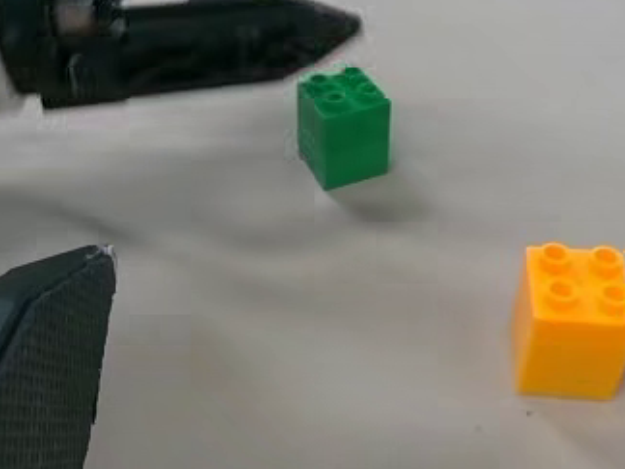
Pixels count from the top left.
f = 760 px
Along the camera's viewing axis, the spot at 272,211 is 0.304 m out.
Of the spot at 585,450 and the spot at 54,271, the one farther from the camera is the spot at 585,450.
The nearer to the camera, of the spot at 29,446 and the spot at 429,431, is the spot at 29,446.
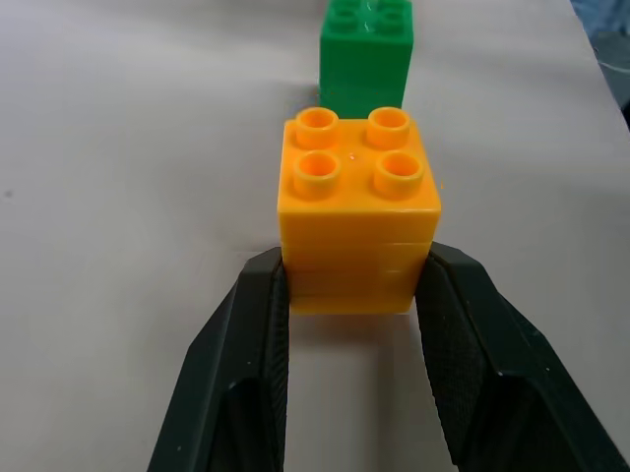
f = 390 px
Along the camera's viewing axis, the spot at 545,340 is 0.064 m out.
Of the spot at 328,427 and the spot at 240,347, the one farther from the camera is the spot at 328,427.
